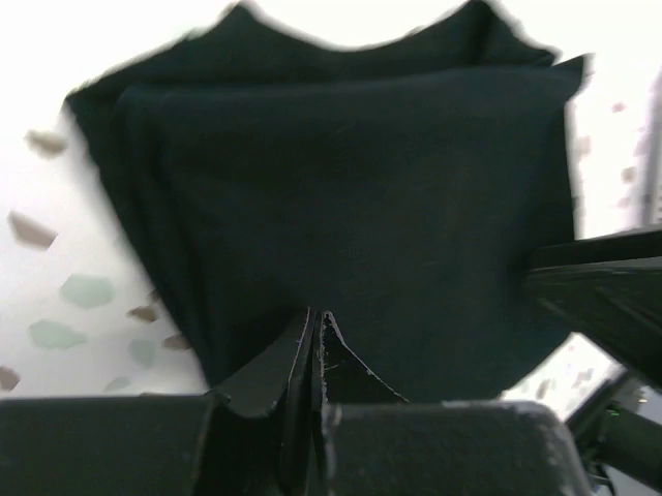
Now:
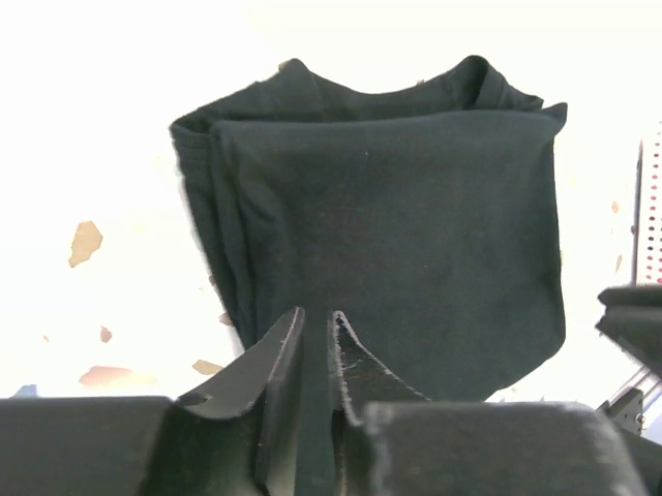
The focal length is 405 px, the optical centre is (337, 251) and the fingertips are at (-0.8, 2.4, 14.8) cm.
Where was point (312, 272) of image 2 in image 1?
[281, 280]
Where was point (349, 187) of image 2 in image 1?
[321, 170]
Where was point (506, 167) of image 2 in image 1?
[518, 139]
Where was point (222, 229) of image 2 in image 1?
[156, 235]
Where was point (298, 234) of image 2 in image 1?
[257, 234]
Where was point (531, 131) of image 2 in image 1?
[547, 93]
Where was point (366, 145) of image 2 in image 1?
[342, 115]
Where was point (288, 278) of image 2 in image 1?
[250, 289]
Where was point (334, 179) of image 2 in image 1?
[301, 161]
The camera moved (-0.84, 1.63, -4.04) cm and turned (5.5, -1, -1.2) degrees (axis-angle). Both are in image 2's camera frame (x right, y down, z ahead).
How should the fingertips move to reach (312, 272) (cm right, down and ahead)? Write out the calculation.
In image 1: (281, 280)
Lens distortion: small
Without the rotation = (281, 280) rotated by (-5.5, 1, 1.2) degrees = (287, 318)
Parallax in y = 318 - 272 = 46 px
Pixels from centre = 318 - 251 = 67 px
Depth = (focal length * move down - pixels from centre * move ahead) / parallax = (405 * 1.63 - 67 * (-4.04)) / 46 = (660.15 - (-270.68)) / 46 = 930.83 / 46 = 20.2 cm
Right of the camera = (x - centre x) * depth / focal length = (312 - 337) * 20.2 / 405 = -1.2 cm
Down from the camera = (y - centre y) * depth / focal length = (272 - 251) * 20.2 / 405 = 1.0 cm
Offset = (right, down, depth) - fingertips = (-1.2, 1.0, 20.2) - (-0.8, 2.4, 14.8) = (-0.4, -1.4, 5.4) cm
Would closing now pinch that exact spot? no
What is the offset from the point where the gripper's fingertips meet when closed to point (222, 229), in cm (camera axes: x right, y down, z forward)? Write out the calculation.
In image 1: (156, 235)
Lens distortion: small
Without the rotation = (156, 235) rotated by (-5.5, 1, 1.2) degrees = (164, 270)
Parallax in x = 164 - 222 = -58 px
Pixels from centre = 164 - 337 = -173 px
Depth = (focal length * move right - pixels from centre * move ahead) / parallax = (405 * (-0.84) - (-173) * (-4.04)) / (-58) = (-340.2 - 698.92) / (-58) = -1039.12 / (-58) = 17.9 cm
Right of the camera = (x - centre x) * depth / focal length = (222 - 337) * 17.9 / 405 = -5.1 cm
Down from the camera = (y - centre y) * depth / focal length = (229 - 251) * 17.9 / 405 = -1.0 cm
Offset = (right, down, depth) - fingertips = (-5.1, -1.0, 17.9) - (-0.8, 2.4, 14.8) = (-4.3, -3.4, 3.1) cm
Would closing now pinch that exact spot? no
